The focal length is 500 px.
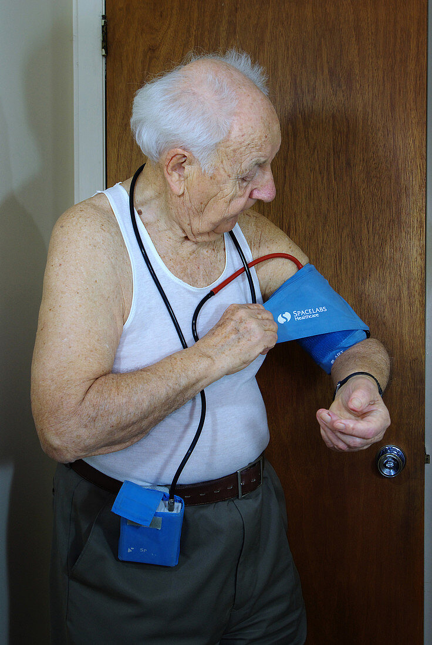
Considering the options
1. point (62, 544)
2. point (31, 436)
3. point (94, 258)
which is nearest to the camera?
point (94, 258)

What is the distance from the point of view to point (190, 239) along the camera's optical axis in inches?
40.1

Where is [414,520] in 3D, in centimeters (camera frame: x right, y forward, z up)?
(55, 138, -55)

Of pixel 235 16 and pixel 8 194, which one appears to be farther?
pixel 235 16

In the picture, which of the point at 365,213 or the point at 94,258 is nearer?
the point at 94,258

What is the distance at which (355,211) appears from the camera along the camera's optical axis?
4.44ft

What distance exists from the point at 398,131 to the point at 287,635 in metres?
1.25

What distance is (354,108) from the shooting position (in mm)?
1333

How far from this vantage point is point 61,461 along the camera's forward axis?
85 cm

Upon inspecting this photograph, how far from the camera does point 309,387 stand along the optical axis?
1.44 m

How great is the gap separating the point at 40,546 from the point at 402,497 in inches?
39.4

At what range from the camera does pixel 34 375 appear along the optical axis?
82cm

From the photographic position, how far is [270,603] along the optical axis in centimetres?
108

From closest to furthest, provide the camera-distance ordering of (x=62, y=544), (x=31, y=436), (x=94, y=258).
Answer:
1. (x=94, y=258)
2. (x=62, y=544)
3. (x=31, y=436)

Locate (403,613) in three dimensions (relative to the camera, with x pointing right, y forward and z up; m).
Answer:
(0.52, 1.39, -0.81)

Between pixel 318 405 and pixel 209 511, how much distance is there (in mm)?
564

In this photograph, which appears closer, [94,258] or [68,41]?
[94,258]

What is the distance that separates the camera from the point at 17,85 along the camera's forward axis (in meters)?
1.18

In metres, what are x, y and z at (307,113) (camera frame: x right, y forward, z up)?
(0.25, 1.37, 0.58)

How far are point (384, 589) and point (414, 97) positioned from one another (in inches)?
52.8

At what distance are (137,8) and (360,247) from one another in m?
0.94

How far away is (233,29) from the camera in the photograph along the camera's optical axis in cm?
138

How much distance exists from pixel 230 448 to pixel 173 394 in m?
0.23
